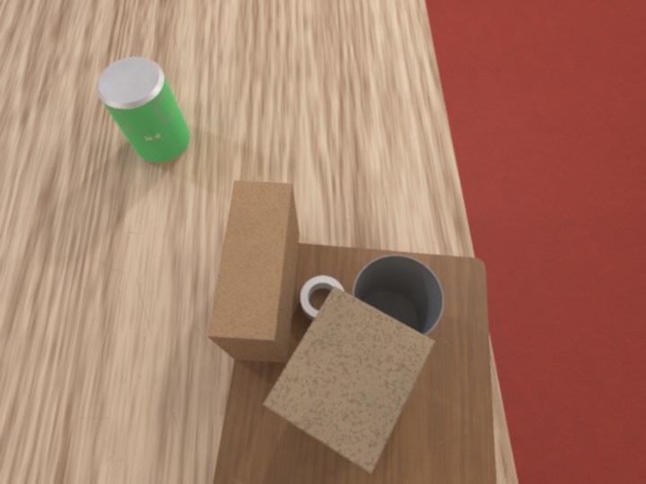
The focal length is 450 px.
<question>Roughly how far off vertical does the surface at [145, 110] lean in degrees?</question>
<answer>0 deg.</answer>
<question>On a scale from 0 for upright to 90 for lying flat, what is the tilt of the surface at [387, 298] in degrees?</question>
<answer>90 deg.</answer>
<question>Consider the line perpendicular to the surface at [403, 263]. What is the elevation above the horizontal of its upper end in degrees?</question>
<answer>2 deg.</answer>
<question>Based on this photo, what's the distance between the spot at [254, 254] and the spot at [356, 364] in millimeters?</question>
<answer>155 mm.</answer>
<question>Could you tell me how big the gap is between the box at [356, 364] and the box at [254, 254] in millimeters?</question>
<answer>30 mm.</answer>
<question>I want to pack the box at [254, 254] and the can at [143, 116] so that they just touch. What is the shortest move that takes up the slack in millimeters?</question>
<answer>147 mm.</answer>
